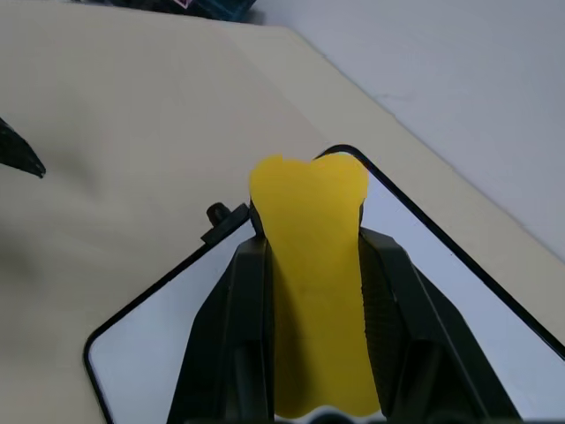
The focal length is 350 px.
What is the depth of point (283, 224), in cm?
9.3
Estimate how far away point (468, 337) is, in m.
0.064
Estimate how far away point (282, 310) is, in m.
0.090
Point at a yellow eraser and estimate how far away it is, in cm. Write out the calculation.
Position in the image: (311, 291)
Edges: (308, 162), (320, 406)
Span in pixels = sqrt((320 - 308)^2 + (406 - 162)^2) = 244 px
Physical span ≈ 6.5 cm
Depth = focal length * physical span / span in pixels = 350 * 6.5 / 244 = 9.3 cm
